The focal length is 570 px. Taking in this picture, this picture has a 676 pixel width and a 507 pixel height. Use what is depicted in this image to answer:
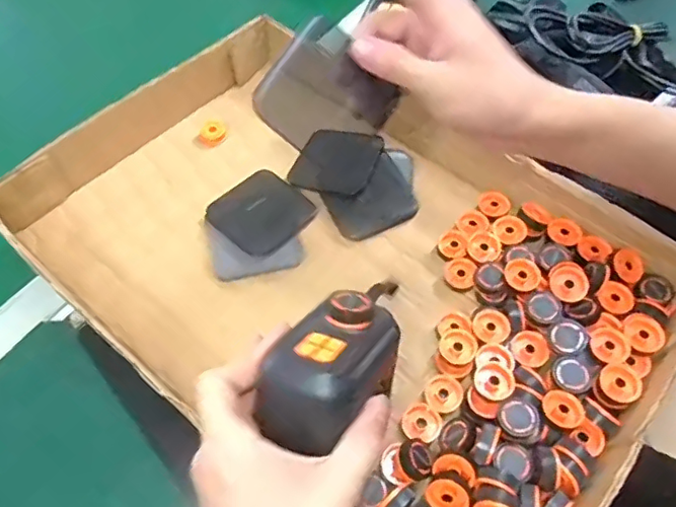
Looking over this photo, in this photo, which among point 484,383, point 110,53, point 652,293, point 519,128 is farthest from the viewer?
point 110,53

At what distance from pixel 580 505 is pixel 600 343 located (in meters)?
0.11

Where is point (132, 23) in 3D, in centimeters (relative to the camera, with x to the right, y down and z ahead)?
(-31.1, -34.7, 85.9)

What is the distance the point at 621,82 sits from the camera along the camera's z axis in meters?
0.51

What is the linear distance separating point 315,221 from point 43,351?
23.7 cm

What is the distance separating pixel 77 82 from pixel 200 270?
0.57 metres

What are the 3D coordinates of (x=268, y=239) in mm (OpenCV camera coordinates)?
(-58, -11, 473)

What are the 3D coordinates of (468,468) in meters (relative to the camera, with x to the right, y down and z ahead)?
(0.081, 0.134, 0.352)

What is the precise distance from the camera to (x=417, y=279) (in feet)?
1.50

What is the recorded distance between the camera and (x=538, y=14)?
502mm

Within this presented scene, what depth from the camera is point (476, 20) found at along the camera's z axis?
31.9 cm

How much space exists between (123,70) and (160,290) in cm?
57.6

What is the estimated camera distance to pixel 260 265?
0.46 metres

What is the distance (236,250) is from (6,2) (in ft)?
1.95

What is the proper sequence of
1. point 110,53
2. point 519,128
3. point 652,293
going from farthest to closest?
point 110,53 → point 652,293 → point 519,128

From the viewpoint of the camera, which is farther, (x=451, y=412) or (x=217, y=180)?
(x=217, y=180)

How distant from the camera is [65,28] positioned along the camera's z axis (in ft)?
2.72

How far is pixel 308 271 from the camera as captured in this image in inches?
18.25

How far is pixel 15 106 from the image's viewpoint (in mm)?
840

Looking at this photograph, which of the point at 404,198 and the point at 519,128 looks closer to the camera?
the point at 519,128

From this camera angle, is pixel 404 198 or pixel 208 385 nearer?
pixel 208 385

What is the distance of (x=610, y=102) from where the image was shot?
32.4 cm

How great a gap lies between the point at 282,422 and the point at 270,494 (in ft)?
0.12
